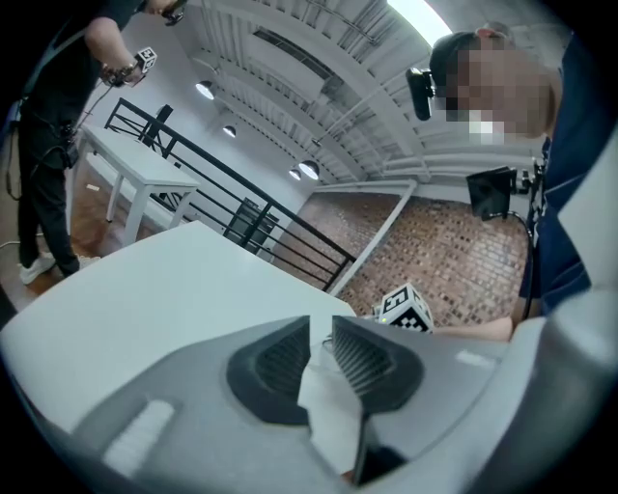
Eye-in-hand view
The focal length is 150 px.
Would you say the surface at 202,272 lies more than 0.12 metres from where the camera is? yep
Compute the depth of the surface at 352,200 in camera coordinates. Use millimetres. I'd say 3227 millimetres.
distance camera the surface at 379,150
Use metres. I'd estimate 2.112 metres.
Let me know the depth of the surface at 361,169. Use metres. I'd estimate 3.167 metres.
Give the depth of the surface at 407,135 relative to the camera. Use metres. That's 1.378 metres.
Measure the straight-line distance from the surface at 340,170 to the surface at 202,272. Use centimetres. Roughly 437.6 centimetres in a straight line.
